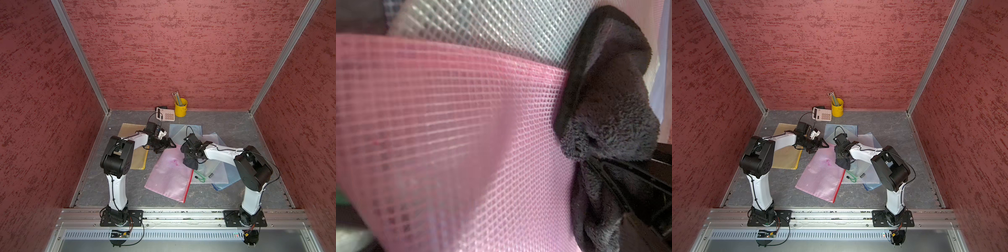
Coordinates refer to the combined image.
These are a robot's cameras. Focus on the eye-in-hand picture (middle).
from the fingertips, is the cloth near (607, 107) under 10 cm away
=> yes
